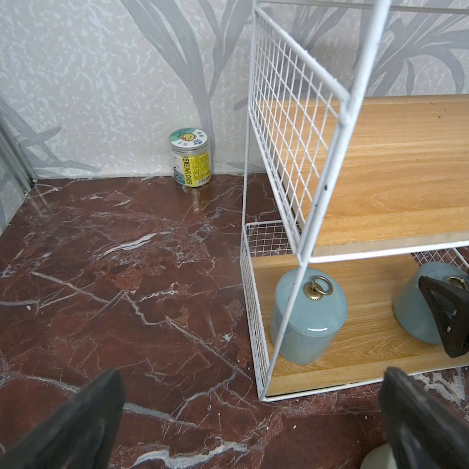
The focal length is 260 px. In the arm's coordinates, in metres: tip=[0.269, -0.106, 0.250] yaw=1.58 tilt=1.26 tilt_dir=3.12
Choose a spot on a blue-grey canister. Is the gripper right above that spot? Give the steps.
Blue-grey canister: pixel (321, 306)
Where the gripper would land: (231, 468)
Error right in the image ≈ 0.086 m
Error up in the image ≈ 0.113 m
Image right, in the arm's axes = (cos(yaw), sin(yaw)) = (cos(1.58), sin(1.58)) = (-0.009, 1.000)
Image up, in the arm's axes = (-sin(yaw), cos(yaw)) = (-1.000, -0.009)
Move = error right × image right + error up × image up = 0.086 × (-0.009, 1.000) + 0.113 × (-1.000, -0.009) = (-0.114, 0.085) m
Goal = tip + move = (0.269, -0.106) + (-0.114, 0.085) = (0.155, -0.021) m
Distance to move = √((-0.114)² + 0.085²) = 0.142 m
Lined up (within 0.02 m)? 0.142 ≥ 0.02, so no
